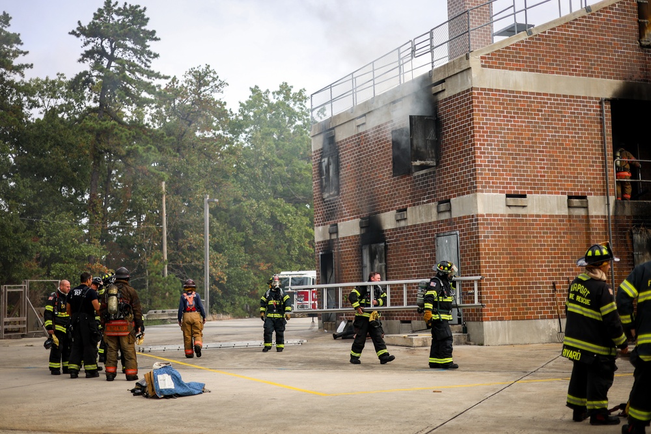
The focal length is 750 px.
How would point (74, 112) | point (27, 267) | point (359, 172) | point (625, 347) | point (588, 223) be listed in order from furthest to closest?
1. point (74, 112)
2. point (27, 267)
3. point (359, 172)
4. point (588, 223)
5. point (625, 347)

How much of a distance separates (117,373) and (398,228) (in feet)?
33.2

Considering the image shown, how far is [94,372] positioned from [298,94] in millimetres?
60488

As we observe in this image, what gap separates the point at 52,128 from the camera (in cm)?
4338

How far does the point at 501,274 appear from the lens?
60.0 ft

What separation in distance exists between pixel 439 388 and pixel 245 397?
2731 millimetres

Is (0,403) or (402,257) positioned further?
(402,257)

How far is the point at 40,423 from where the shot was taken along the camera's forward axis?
8523 millimetres

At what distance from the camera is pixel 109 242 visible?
50375mm

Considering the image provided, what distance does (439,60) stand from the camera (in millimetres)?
21000

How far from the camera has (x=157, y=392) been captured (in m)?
10.1

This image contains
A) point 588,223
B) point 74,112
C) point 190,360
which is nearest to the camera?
point 190,360

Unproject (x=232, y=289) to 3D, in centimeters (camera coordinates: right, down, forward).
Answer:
(-685, 533, 5525)

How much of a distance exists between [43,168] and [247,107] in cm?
2916

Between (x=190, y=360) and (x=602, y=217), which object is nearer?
(x=190, y=360)

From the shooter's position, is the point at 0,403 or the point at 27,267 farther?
the point at 27,267

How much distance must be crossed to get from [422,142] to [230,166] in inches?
1544

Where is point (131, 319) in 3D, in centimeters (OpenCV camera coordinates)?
(-333, 175, 1283)

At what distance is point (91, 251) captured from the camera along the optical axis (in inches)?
1681

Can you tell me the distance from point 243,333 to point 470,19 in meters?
13.0

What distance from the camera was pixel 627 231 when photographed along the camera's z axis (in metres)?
19.6

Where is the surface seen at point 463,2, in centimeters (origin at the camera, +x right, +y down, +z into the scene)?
(422, -659, 2295)

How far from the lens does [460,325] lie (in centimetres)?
1880
